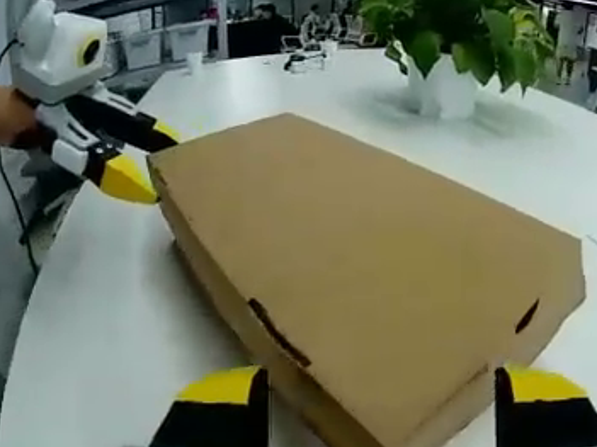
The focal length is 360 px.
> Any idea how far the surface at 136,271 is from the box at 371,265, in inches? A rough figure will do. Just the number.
10
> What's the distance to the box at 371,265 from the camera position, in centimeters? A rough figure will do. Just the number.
15
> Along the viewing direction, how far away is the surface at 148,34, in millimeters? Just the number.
2003
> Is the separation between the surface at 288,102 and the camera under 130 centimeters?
yes
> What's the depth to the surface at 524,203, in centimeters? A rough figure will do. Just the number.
35
